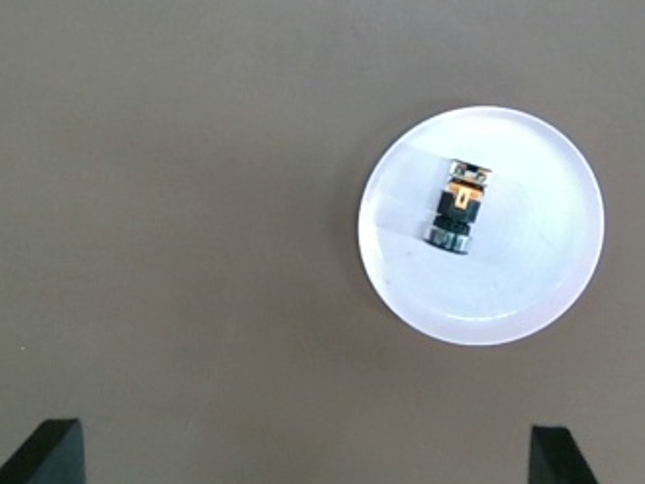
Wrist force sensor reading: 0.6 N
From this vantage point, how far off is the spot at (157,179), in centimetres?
58.8 centimeters
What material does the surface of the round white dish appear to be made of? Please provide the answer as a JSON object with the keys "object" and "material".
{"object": "round white dish", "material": "plastic"}
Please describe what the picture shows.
The picture shows a round white plate holding a small black, orange and silver object on a plain greyish-brown surface, with two dark gripper fingers visible at the lower edge.
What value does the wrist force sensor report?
The wrist force sensor reports 0.6 N.
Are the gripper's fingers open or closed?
The gripper's fingers are open.
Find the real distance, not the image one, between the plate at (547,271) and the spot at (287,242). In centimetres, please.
20.4 centimeters
